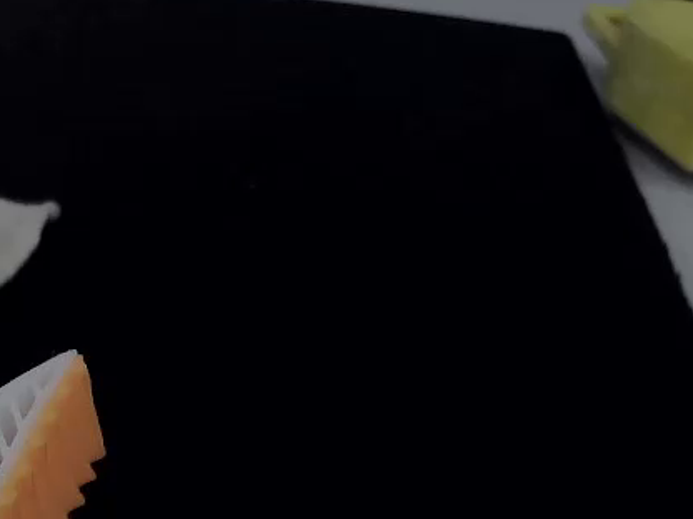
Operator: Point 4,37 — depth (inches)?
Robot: roughly 27.3 inches
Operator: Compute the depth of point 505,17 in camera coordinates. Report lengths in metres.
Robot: roughly 0.910 metres
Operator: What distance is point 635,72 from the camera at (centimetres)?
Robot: roughly 66.8 centimetres
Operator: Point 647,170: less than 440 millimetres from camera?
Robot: no
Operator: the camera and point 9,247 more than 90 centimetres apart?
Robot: no
